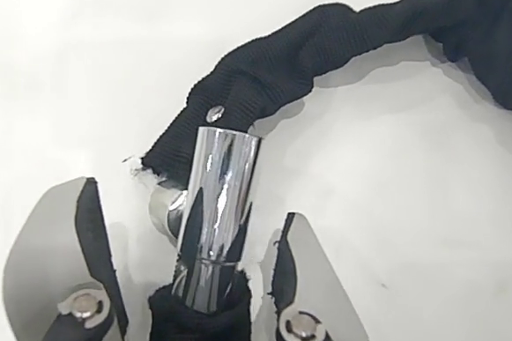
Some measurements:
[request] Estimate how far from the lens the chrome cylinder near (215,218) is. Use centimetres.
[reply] The depth is 11.2 centimetres.
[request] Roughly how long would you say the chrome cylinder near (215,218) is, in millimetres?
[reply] Approximately 48 millimetres.
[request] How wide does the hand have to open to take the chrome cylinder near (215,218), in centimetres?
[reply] 1.8 centimetres
